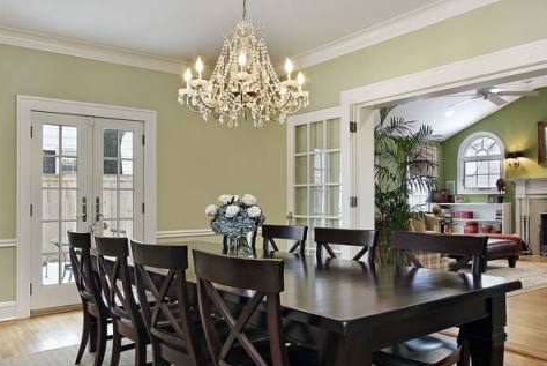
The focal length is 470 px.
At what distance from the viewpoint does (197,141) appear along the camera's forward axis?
5313 millimetres

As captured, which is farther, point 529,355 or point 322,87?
point 322,87

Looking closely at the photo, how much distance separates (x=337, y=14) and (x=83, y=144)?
8.70 ft

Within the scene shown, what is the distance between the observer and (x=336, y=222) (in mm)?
4822

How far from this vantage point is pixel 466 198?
11.3m

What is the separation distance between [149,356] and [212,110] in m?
1.82

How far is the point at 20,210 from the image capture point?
4.16 m

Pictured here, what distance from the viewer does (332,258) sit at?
3023 millimetres

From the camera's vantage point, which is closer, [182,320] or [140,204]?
[182,320]

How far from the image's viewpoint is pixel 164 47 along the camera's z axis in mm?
4743

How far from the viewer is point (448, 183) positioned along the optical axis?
38.6 feet

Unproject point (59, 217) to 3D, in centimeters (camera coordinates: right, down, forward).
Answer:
(-207, 34, 440)

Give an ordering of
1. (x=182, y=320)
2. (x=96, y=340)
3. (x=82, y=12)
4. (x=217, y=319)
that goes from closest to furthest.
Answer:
(x=182, y=320)
(x=217, y=319)
(x=96, y=340)
(x=82, y=12)

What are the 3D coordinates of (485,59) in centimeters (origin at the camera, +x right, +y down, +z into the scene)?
(155, -90, 367)

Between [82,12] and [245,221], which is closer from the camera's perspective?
[245,221]

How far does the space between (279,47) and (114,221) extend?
2442 millimetres

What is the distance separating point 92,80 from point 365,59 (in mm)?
2663

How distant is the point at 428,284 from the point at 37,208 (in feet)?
12.0

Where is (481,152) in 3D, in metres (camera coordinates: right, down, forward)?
(4.74, -0.65, 11.19)

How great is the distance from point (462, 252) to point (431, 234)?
0.19 meters

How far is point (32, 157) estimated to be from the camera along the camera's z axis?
4261mm

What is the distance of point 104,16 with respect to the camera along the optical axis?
395 cm

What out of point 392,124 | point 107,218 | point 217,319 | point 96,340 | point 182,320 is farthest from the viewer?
point 392,124
